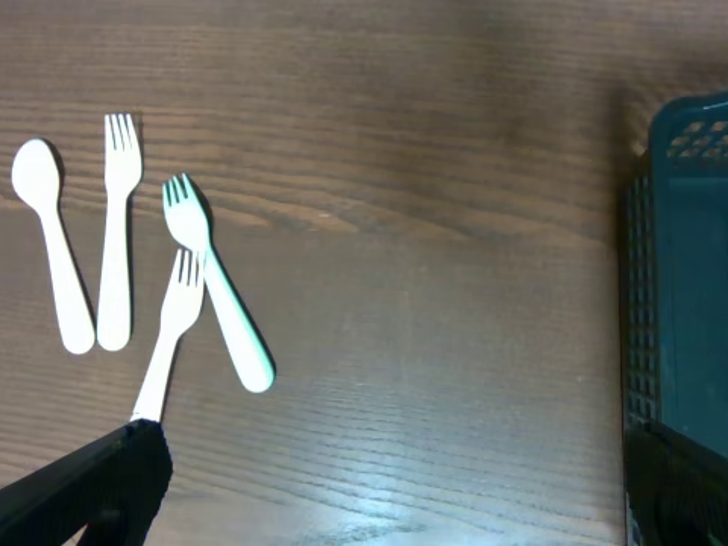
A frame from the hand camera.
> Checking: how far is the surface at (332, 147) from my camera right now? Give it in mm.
339
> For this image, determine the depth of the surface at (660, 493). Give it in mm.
79
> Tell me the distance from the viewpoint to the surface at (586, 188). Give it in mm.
312
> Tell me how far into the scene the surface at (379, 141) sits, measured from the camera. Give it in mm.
335
